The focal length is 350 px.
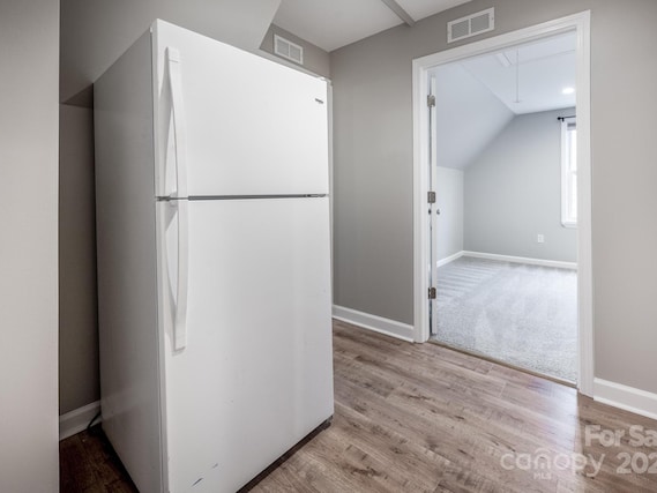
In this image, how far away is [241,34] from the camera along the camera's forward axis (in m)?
1.96

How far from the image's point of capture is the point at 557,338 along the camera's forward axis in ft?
9.18

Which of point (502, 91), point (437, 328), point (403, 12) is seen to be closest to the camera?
point (403, 12)

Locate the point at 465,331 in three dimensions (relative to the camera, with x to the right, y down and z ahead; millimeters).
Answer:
(1169, 725, 2967)

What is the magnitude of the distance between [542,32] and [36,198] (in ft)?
8.49

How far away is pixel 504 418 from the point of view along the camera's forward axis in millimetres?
1804

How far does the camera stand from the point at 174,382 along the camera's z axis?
1.13 metres

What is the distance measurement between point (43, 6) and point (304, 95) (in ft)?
2.84

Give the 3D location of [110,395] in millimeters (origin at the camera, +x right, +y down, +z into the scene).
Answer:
(-970, 662, 1583)

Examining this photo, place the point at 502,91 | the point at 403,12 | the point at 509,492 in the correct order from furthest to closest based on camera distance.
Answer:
the point at 502,91 > the point at 403,12 > the point at 509,492

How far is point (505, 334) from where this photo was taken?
2.91 m

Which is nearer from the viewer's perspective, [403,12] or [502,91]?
[403,12]

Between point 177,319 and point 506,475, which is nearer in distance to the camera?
point 177,319

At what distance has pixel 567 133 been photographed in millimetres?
5408

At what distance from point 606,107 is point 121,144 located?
2342 mm

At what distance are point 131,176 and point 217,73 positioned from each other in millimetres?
481

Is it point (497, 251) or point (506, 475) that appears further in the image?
point (497, 251)

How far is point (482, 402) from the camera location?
6.41 feet

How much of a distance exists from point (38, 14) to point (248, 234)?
2.71 ft

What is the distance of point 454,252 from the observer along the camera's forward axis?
626cm

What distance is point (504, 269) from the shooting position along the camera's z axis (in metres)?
5.41

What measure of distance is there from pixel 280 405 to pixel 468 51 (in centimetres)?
246

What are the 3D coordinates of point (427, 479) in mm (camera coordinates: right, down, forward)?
(403, 946, 1419)
